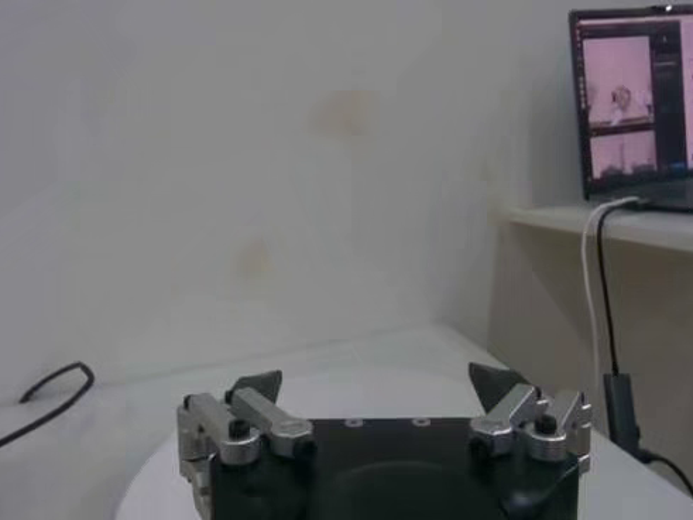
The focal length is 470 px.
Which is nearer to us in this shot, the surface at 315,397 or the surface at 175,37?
surface at 315,397

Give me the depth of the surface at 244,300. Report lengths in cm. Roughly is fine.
66

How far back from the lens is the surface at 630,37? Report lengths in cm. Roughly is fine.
65

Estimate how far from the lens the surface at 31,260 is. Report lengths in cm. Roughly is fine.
60

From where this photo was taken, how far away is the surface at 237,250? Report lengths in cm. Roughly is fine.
65

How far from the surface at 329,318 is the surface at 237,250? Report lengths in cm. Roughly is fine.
16

